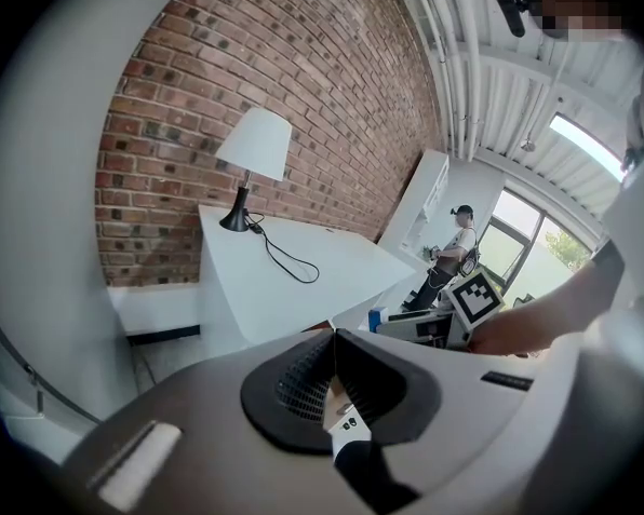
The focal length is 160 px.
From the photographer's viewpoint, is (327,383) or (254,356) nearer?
(254,356)

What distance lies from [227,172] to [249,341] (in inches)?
25.23

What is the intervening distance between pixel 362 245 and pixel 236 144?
0.946 metres

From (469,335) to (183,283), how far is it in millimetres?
1006

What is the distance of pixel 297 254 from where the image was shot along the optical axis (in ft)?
1.841

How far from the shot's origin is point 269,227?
2.224ft

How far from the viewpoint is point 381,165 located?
3.969ft

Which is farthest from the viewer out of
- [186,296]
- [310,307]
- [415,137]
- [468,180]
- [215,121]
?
[468,180]

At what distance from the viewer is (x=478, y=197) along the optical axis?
2010mm

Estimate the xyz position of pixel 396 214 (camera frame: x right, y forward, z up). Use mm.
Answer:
(851, 1732, 498)

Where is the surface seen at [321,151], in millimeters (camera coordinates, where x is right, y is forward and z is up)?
(-8, 788, 575)

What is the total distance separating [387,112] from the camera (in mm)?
889

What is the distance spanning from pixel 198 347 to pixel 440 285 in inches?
89.33

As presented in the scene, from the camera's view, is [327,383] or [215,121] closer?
[327,383]

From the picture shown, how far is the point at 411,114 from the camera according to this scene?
1059 mm

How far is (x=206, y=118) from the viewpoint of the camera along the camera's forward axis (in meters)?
0.394

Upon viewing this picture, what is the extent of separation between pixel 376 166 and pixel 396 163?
1.150 feet

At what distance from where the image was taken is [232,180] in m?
0.598

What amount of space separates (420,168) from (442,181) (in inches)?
18.52

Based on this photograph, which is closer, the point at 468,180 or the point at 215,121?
the point at 215,121

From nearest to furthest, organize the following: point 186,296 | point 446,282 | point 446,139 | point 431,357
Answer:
1. point 431,357
2. point 186,296
3. point 446,282
4. point 446,139

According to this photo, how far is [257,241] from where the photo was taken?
1.688ft

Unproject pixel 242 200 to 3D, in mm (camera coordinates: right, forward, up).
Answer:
(-263, 494, 187)
